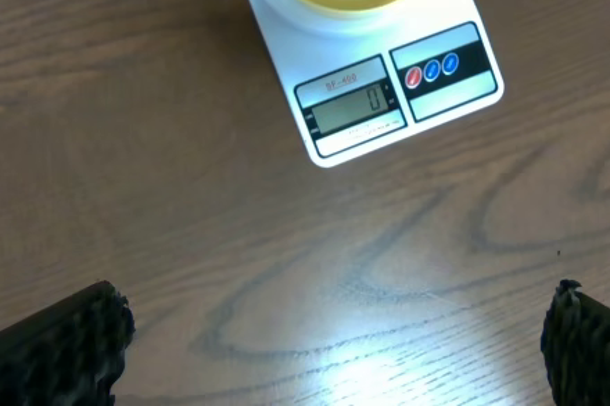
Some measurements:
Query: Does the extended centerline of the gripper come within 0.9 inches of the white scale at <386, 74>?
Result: no
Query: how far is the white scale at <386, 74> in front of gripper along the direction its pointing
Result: 0.244 metres from the fingertips.
